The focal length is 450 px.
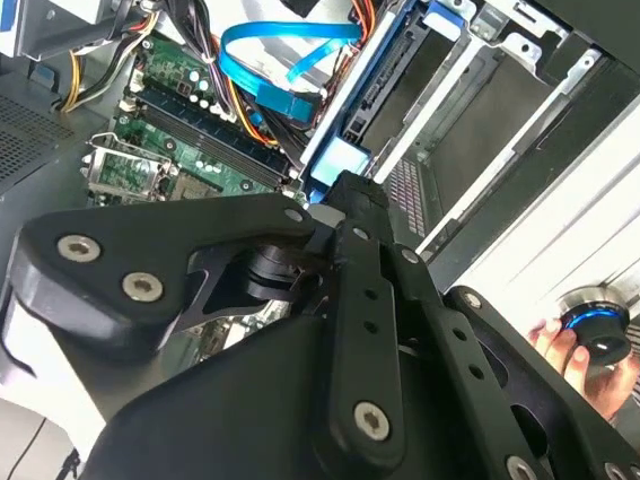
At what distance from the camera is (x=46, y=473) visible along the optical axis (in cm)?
157.1

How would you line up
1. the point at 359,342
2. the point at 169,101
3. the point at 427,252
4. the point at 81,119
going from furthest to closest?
the point at 81,119, the point at 169,101, the point at 427,252, the point at 359,342

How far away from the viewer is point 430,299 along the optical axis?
0.360 feet

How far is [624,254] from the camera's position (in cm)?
42.1

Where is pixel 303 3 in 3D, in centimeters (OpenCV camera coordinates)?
(-0.6, -9.1, 16.9)

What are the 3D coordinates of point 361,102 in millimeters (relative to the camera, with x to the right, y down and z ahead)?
(21, -68, 218)

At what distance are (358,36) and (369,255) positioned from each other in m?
0.182

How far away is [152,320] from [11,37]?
216mm

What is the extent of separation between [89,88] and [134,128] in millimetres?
46

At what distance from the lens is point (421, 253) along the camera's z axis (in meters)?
0.242

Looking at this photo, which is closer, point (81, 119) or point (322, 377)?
point (322, 377)

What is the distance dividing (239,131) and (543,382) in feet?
1.023

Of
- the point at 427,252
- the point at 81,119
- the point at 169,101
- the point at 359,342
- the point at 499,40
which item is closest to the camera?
the point at 359,342

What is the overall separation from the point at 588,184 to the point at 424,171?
155mm

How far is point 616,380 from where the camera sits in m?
0.454

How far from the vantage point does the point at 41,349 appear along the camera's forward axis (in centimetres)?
6.8

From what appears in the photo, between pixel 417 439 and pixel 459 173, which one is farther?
pixel 459 173

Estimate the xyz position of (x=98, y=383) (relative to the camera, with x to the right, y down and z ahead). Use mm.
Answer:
(-32, 20, 65)

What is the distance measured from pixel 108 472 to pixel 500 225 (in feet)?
0.676

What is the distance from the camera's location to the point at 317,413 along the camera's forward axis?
65 millimetres

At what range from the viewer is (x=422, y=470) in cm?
6.8

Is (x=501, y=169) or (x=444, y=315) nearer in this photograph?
(x=444, y=315)

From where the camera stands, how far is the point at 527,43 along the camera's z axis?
18.6 cm
